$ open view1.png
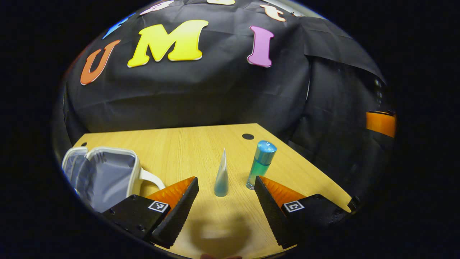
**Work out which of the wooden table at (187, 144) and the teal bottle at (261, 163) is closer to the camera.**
the teal bottle

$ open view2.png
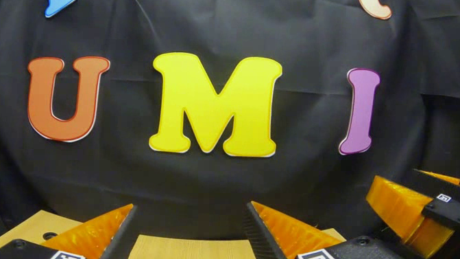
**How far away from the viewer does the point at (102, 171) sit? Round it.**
about 53 centimeters

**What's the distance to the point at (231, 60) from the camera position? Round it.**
about 54 centimeters

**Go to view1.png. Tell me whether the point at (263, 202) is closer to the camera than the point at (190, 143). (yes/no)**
yes

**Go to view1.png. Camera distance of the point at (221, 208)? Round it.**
about 18 centimeters

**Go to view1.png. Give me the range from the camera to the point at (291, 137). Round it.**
about 76 centimeters

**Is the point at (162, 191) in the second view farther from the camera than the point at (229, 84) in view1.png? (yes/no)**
yes

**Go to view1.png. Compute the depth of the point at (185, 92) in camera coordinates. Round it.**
about 43 centimeters

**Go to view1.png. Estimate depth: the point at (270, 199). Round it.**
about 8 centimeters

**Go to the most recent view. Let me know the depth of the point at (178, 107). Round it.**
about 54 centimeters

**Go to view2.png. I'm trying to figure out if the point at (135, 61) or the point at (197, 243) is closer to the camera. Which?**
the point at (135, 61)

